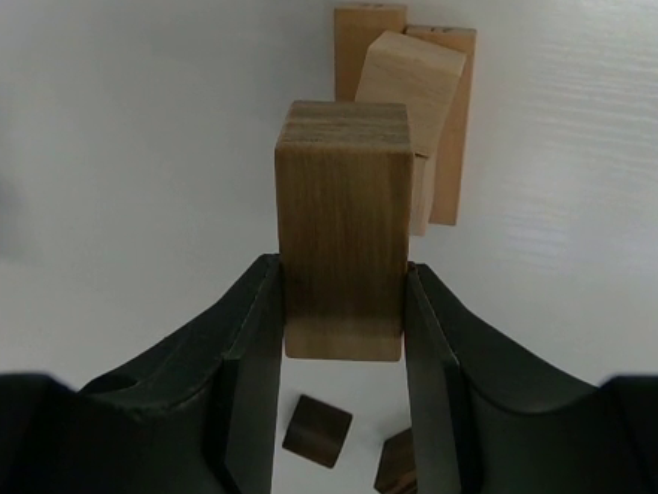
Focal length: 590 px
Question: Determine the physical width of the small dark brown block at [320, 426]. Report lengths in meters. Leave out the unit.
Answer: 0.030

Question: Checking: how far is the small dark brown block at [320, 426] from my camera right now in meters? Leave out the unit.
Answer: 0.302

